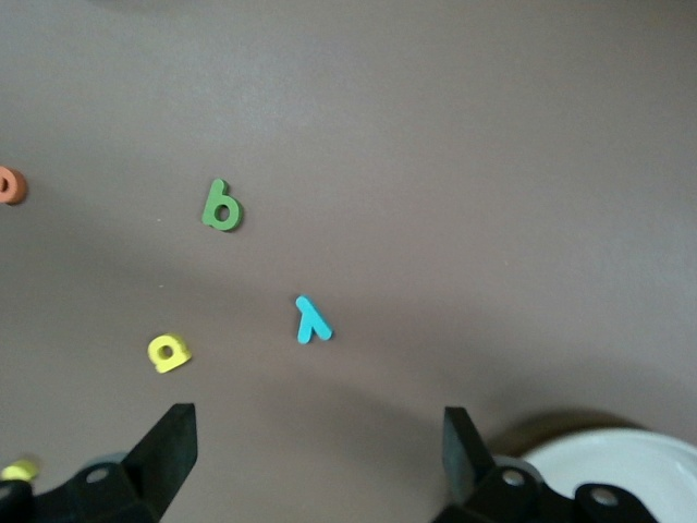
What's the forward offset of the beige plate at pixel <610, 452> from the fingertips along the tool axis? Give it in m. 0.115 metres.
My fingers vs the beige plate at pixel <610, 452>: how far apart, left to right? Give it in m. Right by 0.192 metres.
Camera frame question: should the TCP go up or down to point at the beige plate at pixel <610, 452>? Down.
